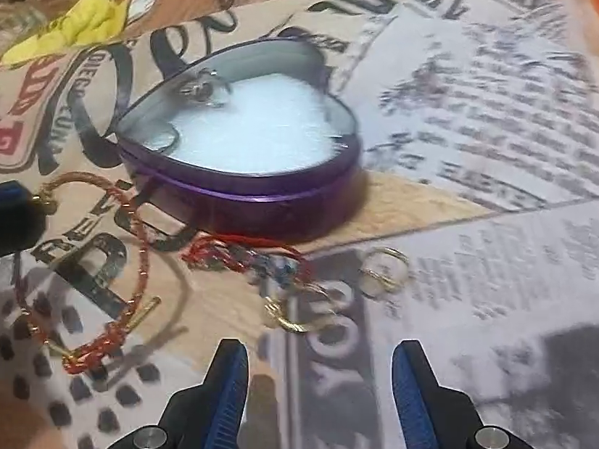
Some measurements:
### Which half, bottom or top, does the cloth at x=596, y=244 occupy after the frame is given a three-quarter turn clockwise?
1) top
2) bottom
1) top

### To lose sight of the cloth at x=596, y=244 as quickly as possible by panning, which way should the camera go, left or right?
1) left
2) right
1) left

